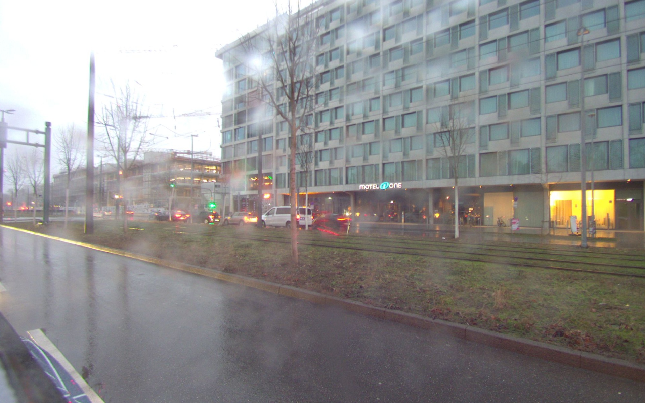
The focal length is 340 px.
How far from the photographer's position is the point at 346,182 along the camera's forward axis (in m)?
46.4

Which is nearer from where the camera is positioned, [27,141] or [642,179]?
[27,141]

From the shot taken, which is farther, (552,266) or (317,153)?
(317,153)

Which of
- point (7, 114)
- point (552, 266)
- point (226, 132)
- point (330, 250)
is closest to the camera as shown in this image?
point (552, 266)

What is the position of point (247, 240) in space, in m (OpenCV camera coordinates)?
(-2.95, 1.67, 14.16)

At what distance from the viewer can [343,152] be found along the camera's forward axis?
46.2 metres

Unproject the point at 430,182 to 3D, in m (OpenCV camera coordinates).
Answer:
(12.88, -1.96, 38.03)

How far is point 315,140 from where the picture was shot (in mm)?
50219

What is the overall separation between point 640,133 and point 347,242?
2922cm

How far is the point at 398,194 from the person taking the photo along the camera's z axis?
142 ft

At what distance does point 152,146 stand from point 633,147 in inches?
1394

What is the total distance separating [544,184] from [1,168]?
2254 inches

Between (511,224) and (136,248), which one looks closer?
(136,248)

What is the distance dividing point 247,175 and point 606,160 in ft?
170

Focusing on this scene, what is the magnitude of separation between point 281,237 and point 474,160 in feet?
90.5

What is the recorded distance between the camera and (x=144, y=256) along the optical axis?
9.38m

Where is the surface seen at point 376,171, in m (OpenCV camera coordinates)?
(7.56, -3.65, 42.80)

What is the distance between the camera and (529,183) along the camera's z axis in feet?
105

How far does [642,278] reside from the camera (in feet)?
20.1

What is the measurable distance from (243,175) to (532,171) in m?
47.8

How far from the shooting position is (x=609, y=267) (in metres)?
7.42

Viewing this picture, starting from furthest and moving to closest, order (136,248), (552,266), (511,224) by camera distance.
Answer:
(511,224) → (136,248) → (552,266)

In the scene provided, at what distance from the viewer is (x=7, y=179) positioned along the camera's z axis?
33998 mm
